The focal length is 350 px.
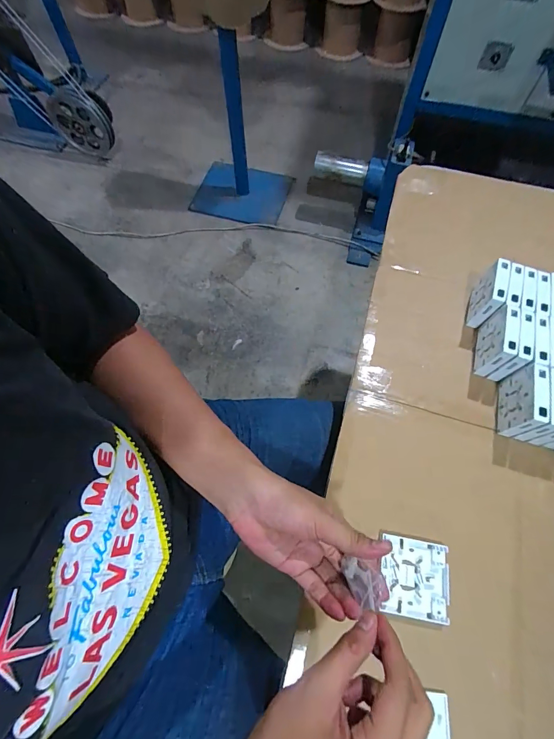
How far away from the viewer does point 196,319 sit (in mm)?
1451

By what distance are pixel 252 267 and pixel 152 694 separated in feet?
4.712

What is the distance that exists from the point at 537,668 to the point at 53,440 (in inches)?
22.99

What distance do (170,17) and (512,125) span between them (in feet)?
6.283

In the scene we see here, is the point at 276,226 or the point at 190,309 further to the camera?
the point at 276,226

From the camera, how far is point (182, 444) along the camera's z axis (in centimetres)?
35.3

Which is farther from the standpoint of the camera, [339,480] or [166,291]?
[166,291]

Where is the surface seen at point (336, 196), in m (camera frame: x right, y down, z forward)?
(0.293, -0.847, 1.665)

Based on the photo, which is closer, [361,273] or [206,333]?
[206,333]

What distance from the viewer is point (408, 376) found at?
574mm

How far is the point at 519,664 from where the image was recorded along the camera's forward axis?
420mm

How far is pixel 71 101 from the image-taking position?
1.518 m

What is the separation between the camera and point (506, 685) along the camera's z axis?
41.2cm

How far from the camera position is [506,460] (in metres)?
0.514

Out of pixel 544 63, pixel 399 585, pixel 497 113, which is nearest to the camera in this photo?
pixel 399 585

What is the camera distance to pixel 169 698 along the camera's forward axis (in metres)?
0.373

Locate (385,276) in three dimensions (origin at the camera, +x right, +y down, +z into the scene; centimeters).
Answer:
(20.7, -17.9, 65.6)

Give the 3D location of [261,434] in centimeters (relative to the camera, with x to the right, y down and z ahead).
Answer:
(-2.3, 9.5, 52.2)

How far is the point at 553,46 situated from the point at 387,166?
0.638 meters

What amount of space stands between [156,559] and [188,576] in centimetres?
8.5

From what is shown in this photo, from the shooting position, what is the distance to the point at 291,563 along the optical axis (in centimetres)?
33.5

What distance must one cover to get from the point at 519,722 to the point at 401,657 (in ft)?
1.013

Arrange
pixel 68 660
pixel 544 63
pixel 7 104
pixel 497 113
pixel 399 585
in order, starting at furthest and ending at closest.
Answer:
1. pixel 7 104
2. pixel 497 113
3. pixel 544 63
4. pixel 399 585
5. pixel 68 660
